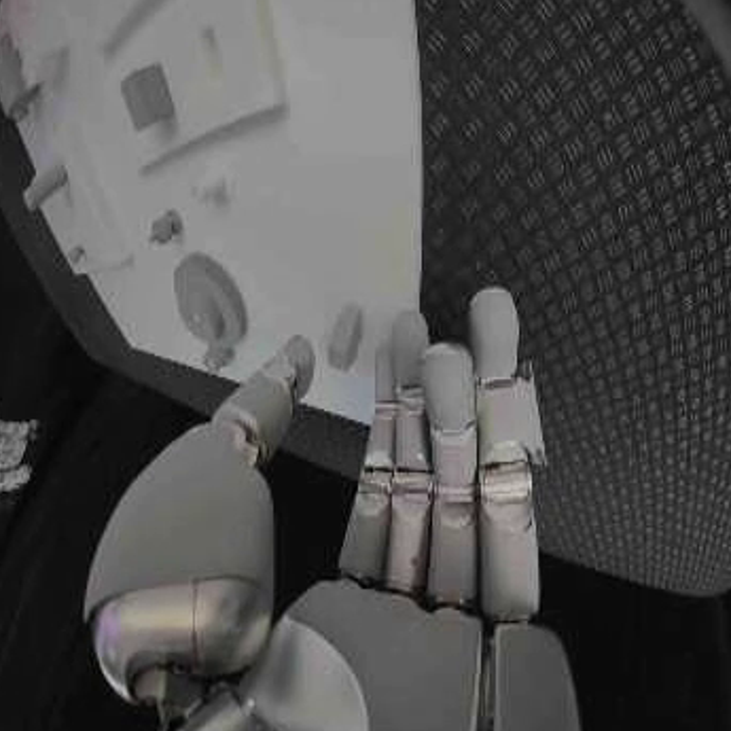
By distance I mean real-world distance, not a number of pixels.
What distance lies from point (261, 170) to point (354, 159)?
1.77 inches

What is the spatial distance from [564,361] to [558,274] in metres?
0.036

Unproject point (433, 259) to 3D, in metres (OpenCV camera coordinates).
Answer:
(0.030, -0.038, 0.127)

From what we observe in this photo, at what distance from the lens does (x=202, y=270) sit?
0.162m

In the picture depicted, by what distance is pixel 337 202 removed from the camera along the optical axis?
0.408ft

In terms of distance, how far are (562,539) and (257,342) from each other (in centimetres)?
27.2

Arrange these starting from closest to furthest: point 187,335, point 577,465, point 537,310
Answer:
point 537,310 → point 577,465 → point 187,335

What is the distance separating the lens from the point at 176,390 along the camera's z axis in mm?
346

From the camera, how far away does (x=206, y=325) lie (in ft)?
0.580

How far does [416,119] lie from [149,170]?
0.151 metres

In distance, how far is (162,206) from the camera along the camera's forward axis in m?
0.150

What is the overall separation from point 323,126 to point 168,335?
238 mm

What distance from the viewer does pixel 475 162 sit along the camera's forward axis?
0.096 meters

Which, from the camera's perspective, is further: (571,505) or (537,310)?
(571,505)

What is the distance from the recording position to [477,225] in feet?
0.360

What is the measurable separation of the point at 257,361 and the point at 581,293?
209mm

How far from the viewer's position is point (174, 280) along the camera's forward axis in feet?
0.577

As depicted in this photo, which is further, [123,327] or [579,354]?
[123,327]

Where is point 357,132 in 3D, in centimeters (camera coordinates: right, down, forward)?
(-0.1, -7.4, 10.4)

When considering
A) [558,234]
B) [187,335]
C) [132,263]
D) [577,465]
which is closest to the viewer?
[558,234]

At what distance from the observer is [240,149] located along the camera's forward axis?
0.117 metres

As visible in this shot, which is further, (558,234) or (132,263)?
(132,263)

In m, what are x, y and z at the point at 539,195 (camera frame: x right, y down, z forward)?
(0.064, -0.051, 0.093)
